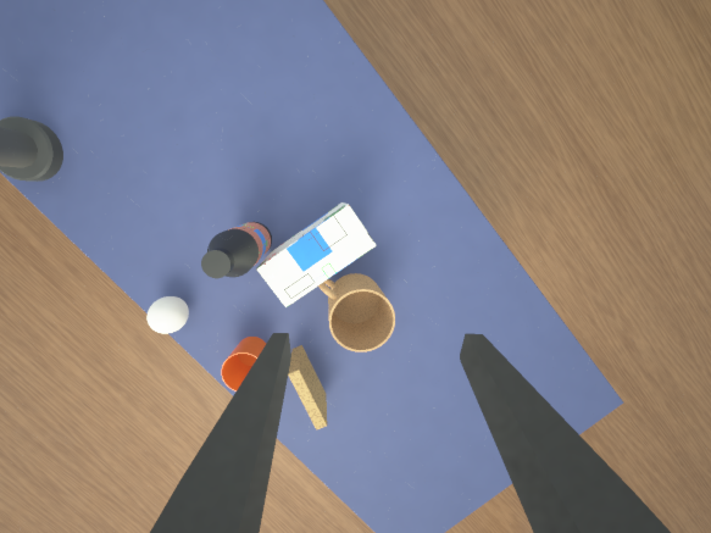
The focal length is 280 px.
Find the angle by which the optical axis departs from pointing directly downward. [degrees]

16 deg.

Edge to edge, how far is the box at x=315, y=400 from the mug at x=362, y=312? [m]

0.08 m.

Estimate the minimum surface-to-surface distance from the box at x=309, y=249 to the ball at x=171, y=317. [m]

0.16 m.

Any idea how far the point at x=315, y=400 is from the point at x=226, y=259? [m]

0.28 m.

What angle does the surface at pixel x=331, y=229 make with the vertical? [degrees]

90 deg.

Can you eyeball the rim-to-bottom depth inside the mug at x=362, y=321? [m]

0.08 m.

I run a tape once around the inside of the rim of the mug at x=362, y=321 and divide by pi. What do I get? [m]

0.09 m.

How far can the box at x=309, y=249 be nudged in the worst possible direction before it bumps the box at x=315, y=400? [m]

0.11 m.

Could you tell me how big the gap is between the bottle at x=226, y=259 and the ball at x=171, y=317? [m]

0.12 m.

